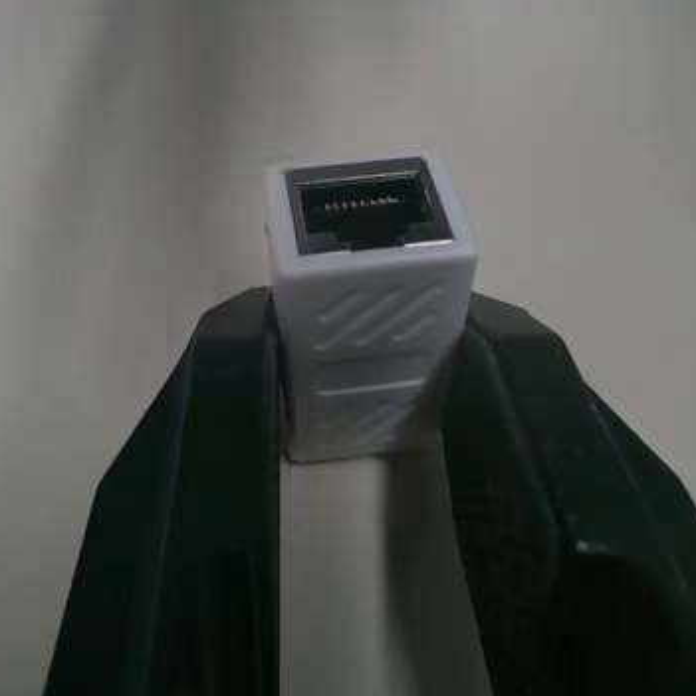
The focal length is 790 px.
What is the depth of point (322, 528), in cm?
9.1
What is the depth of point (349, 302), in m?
0.079
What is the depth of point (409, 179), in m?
0.083
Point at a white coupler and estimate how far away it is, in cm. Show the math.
Pixel: (369, 284)
Edges: (277, 317), (468, 298)
Span in the image = sqrt((468 - 277)**2 + (317 - 298)**2) = 192 px
Physical span ~ 2.0 cm
Depth = focal length * physical span / span in the image = 790 * 2.0 / 192 = 8.2 cm
